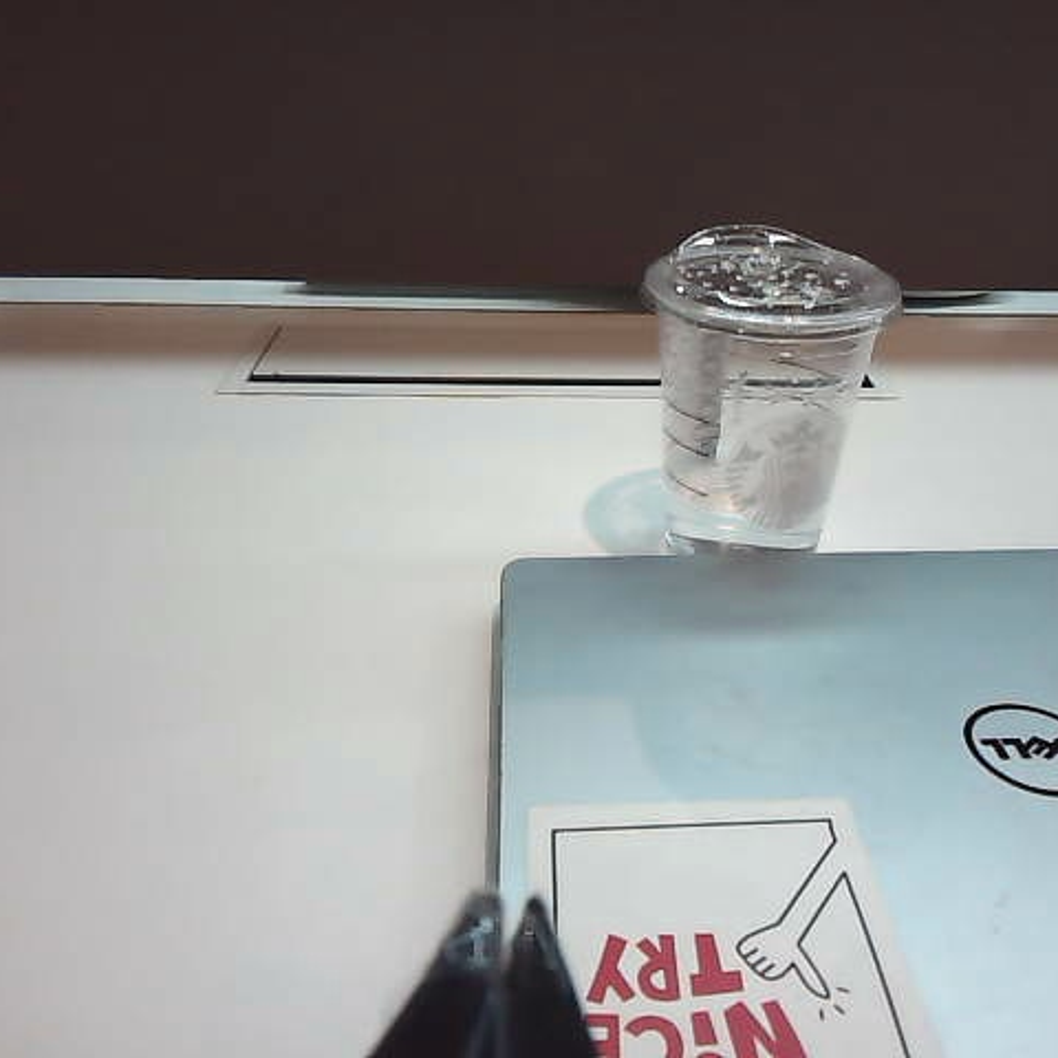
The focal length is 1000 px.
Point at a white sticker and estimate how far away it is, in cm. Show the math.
Pixel: (721, 924)
Opposite edges: (560, 929), (891, 929)
Span in the image = 891 - 560 = 331 px
True span ≈ 8.2 cm
Distance from the camera = focal length * true span / span in the image = 1000 * 8.2 / 331 = 24.8 cm
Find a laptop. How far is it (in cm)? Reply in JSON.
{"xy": [942, 660], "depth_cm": 34.5}
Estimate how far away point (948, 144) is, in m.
0.655
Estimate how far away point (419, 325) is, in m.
0.681
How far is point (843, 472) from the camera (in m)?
0.510
